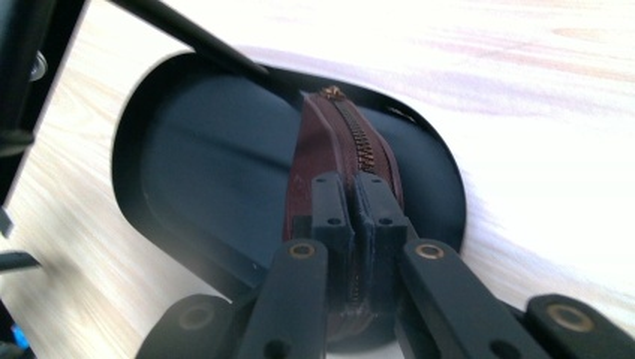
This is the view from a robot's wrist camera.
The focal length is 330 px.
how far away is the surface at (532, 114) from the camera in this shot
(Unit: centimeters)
approximately 17.0 centimeters
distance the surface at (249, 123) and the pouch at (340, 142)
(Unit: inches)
approximately 5.0 inches
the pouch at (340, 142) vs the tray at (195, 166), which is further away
the tray
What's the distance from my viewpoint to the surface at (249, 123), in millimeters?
approximately 253 millimeters
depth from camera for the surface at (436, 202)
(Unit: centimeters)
approximately 18.3 centimeters
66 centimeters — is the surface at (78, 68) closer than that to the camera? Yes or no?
yes
